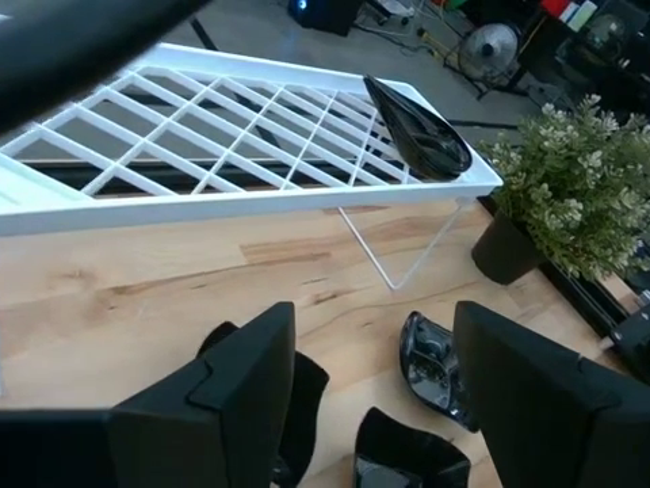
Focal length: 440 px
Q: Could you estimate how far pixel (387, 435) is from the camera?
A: approximately 12.1 in
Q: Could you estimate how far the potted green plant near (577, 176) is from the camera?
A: approximately 16.7 in
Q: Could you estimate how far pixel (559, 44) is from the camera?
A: approximately 148.0 in
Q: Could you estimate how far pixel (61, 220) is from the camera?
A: approximately 6.8 in
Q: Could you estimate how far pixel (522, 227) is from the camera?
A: approximately 19.0 in
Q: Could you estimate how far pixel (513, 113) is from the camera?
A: approximately 153.0 in
